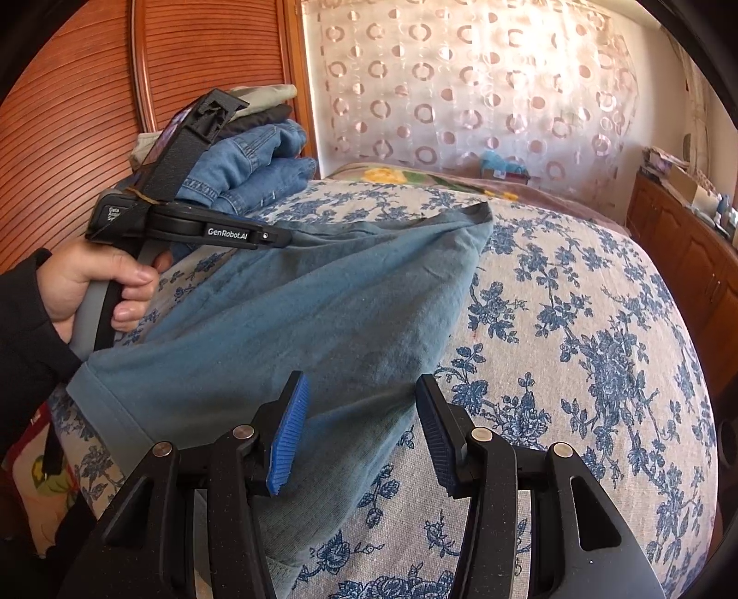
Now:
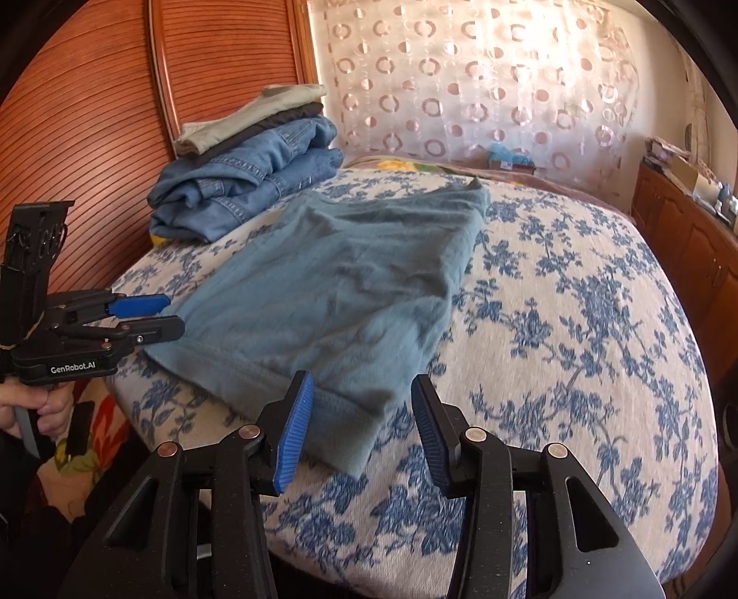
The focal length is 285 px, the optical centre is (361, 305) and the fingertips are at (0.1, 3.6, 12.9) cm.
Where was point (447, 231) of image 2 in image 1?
[434, 281]
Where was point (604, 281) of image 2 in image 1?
[617, 334]
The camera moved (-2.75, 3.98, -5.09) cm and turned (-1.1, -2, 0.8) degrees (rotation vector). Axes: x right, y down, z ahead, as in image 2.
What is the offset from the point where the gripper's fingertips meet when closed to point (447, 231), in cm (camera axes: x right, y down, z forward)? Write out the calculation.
Match in image 1: (434, 281)
Lens distortion: too large to triangulate
Depth ≈ 22.4 cm
Right of the camera ≈ 7.1 cm
Down from the camera ≈ -6.1 cm
Offset = (right, down, depth) − fingertips = (7.1, -6.1, 22.4) − (0.1, 3.6, 12.9) = (7.0, -9.7, 9.5) cm
Between the fingers? no
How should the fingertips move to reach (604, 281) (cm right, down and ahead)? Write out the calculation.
Match in image 1: (617, 334)
Lens distortion: too large to triangulate
Depth ≈ 18.9 cm
Right of the camera ≈ 22.4 cm
Down from the camera ≈ -2.2 cm
Offset = (right, down, depth) − fingertips = (22.4, -2.2, 18.9) − (0.1, 3.6, 12.9) = (22.3, -5.8, 6.0) cm
Between the fingers? no
